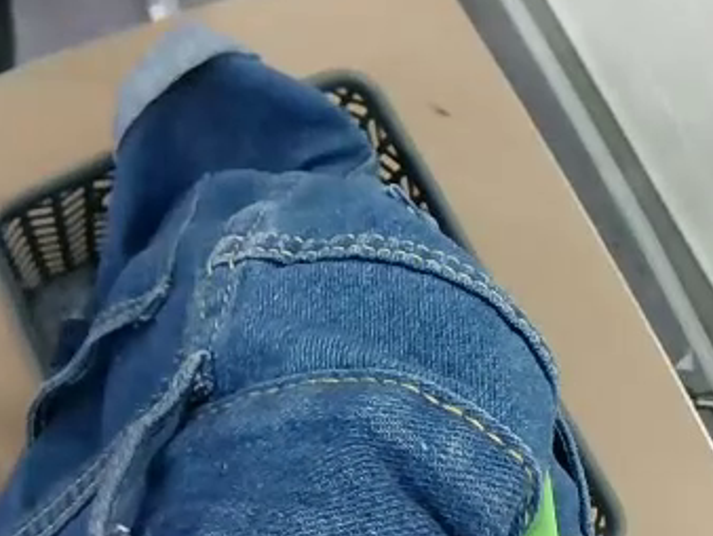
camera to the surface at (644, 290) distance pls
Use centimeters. 172.5 centimeters
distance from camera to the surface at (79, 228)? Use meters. 0.395 meters
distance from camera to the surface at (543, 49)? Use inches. 71.2 inches
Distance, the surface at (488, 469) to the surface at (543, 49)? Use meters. 1.846 meters
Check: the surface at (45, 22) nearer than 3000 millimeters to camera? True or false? True
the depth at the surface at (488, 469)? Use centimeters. 10.9 centimeters
